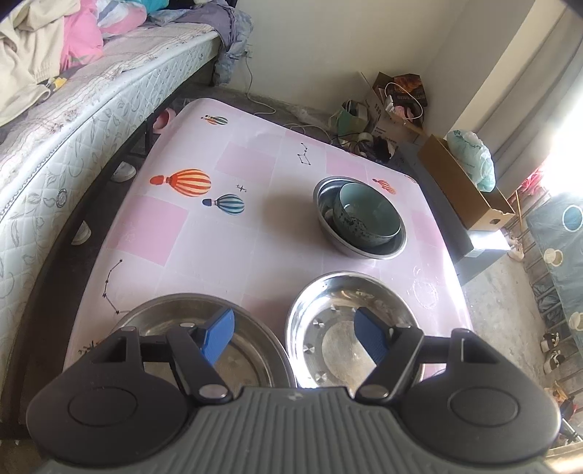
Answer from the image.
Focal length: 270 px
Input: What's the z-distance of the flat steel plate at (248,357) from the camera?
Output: Around 274 mm.
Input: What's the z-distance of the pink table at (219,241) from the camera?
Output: Around 357 mm.
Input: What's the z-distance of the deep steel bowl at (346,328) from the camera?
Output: Around 342 mm.
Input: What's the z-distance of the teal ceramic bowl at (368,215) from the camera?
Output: Around 424 mm.
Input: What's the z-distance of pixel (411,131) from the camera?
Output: Around 1420 mm.
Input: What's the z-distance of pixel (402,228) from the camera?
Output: Around 438 mm.
